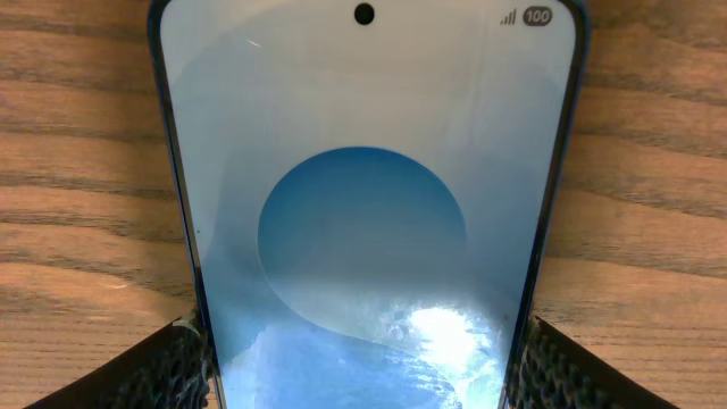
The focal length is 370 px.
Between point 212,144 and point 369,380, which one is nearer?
point 212,144

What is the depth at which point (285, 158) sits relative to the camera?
70 millimetres

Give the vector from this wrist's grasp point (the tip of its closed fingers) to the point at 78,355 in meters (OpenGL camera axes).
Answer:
(-0.080, -0.008, -0.007)

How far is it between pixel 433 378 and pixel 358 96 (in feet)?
0.23

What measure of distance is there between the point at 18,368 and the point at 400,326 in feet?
0.36

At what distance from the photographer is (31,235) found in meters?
0.09

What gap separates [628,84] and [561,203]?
2.7 centimetres

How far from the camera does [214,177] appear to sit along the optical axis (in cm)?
7.2

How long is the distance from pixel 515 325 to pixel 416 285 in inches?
1.04

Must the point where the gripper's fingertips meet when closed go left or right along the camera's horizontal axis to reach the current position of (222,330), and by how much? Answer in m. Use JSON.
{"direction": "left", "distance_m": 0.033}

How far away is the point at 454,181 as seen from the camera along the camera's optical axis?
72 mm

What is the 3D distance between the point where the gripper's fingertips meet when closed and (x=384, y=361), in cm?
0.9

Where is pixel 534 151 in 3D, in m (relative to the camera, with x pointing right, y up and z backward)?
(0.032, 0.010, -0.070)

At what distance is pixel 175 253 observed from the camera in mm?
89

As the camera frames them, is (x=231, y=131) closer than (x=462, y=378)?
Yes

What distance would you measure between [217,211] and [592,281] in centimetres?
8.9

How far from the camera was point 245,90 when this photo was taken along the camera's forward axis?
0.07 metres

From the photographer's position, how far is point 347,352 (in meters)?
0.09

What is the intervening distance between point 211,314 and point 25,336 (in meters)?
0.06

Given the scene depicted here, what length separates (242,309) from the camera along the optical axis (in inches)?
3.31

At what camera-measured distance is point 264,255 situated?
0.08 m

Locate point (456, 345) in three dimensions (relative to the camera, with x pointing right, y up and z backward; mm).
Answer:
(21, -34, -88)

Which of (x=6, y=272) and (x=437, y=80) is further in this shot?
(x=6, y=272)

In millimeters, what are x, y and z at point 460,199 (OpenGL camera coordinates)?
(19, 1, -74)
